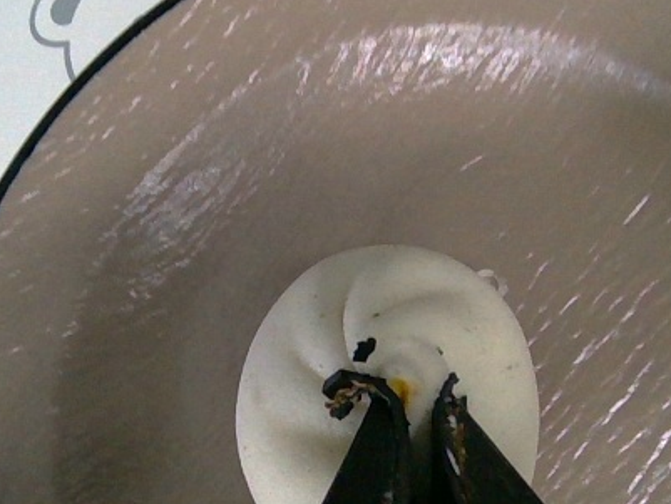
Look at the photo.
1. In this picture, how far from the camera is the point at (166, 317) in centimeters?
16.3 centimeters
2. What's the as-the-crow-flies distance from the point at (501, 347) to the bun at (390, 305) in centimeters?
1.8 centimeters
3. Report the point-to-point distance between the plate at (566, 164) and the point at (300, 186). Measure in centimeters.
6.2 centimeters
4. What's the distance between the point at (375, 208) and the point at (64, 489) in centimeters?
9.5 centimeters
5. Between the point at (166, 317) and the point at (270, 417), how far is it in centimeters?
6.9 centimeters
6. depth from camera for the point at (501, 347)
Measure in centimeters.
10.0 centimeters
